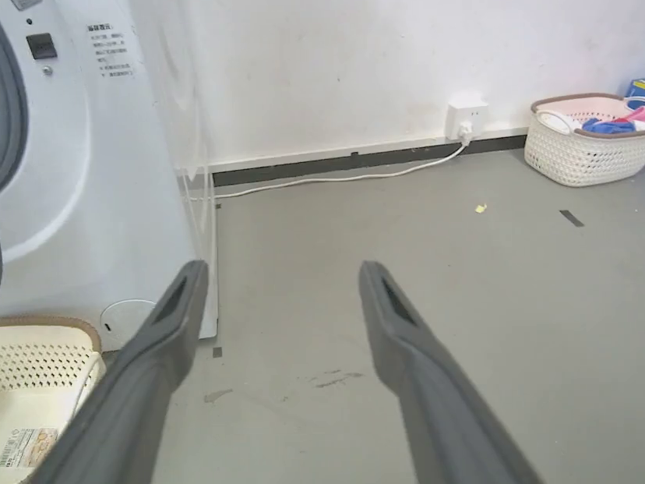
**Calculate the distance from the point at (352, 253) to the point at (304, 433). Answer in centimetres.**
39.8

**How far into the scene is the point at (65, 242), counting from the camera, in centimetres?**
44.5

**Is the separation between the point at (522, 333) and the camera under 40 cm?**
no

